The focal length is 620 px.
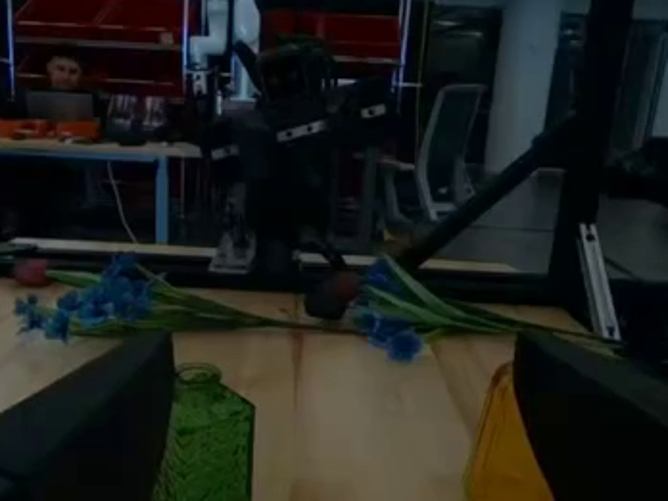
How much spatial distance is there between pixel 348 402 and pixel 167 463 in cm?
21.0

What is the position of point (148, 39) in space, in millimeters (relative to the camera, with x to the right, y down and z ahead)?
(-1125, -1280, 3705)

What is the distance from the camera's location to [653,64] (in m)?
4.839

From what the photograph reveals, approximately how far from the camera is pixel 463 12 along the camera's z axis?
4.537 meters

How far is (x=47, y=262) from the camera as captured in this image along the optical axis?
29.71 inches

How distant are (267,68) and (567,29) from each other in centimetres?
452.4

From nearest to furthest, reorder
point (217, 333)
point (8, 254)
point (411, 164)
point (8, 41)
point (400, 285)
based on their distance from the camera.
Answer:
point (217, 333)
point (400, 285)
point (8, 254)
point (411, 164)
point (8, 41)

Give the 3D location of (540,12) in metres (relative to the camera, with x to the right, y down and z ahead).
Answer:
(1.472, -1.705, 4.539)

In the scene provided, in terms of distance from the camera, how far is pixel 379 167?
3.145 m

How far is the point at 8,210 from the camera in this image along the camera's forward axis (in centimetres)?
333.8

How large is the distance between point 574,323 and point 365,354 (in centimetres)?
28.0

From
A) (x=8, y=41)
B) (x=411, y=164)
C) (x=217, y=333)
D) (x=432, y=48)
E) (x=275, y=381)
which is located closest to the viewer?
(x=275, y=381)

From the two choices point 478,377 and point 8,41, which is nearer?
point 478,377

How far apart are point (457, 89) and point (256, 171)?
2.753m

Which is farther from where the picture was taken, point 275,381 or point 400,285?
point 400,285

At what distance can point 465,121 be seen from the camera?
10.729 ft

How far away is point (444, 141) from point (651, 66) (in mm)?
2599

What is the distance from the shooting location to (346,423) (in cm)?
48.5

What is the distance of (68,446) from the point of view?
0.065m

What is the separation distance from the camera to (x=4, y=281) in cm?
72.7

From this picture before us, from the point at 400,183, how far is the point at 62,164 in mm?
1829

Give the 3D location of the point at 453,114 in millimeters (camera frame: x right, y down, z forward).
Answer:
(602, -689, 3190)

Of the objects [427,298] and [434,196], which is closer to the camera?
[427,298]
